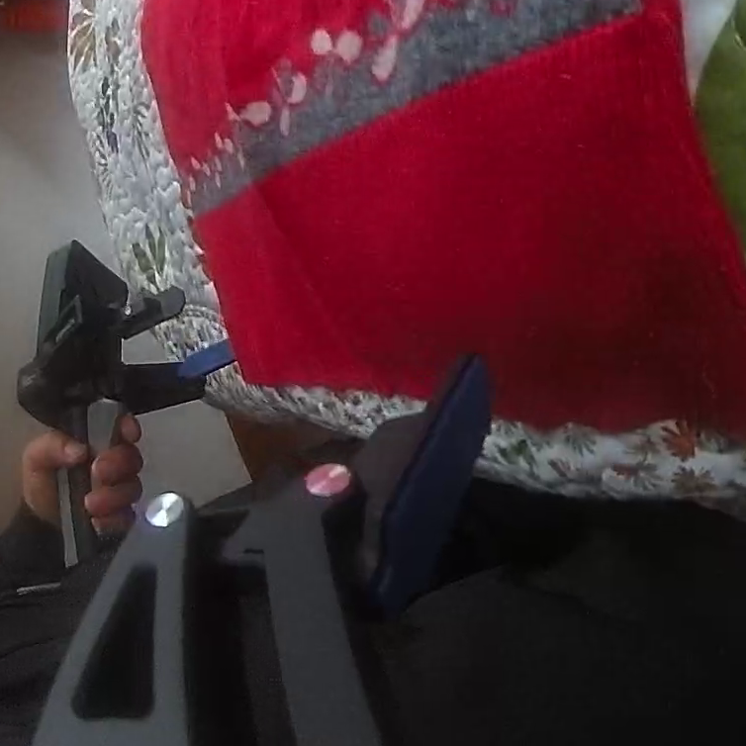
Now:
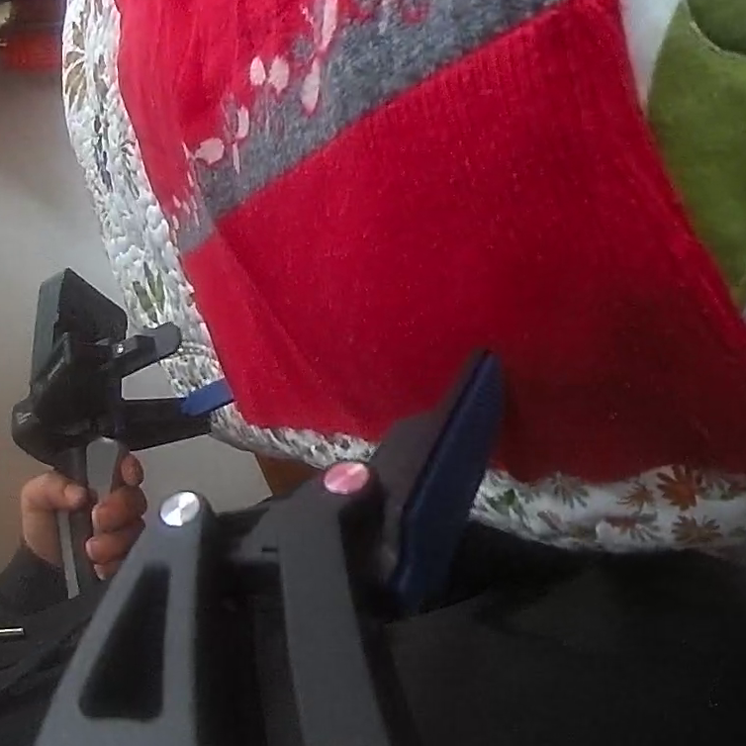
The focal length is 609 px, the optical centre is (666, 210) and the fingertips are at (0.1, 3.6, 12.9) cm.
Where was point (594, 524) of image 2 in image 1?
[600, 472]
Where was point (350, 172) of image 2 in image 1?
[422, 136]
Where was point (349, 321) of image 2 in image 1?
[397, 271]
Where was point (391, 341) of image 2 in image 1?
[436, 292]
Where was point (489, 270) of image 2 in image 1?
[545, 224]
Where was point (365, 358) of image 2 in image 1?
[406, 308]
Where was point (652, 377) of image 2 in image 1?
[673, 325]
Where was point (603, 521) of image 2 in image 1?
[609, 469]
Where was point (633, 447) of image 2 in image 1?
[646, 396]
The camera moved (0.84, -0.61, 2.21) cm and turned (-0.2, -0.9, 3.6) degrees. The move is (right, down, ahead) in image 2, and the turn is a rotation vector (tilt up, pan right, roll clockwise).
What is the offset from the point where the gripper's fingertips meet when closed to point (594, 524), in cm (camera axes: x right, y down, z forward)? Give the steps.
In image 1: (600, 472)
Lens distortion: too large to triangulate
Depth by eye ~ 17.0 cm
Right of the camera ~ -2.2 cm
Down from the camera ~ 9.8 cm
From the fingertips = (right, down, depth) - fingertips = (-2.2, 9.8, 17.0) - (0.1, 3.6, 12.9) = (-2.3, 6.2, 4.1) cm
Is that point where the fingertips would close? no
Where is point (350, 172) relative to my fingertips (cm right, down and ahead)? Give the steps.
In image 1: (422, 136)
Lens distortion: too large to triangulate
Depth by eye ~ 12.1 cm
Right of the camera ~ -7.0 cm
Down from the camera ~ -0.8 cm
From the fingertips = (right, down, depth) - fingertips = (-7.0, -0.8, 12.1) - (0.1, 3.6, 12.9) = (-7.1, -4.4, -0.8) cm
Is that point where the fingertips would close? no
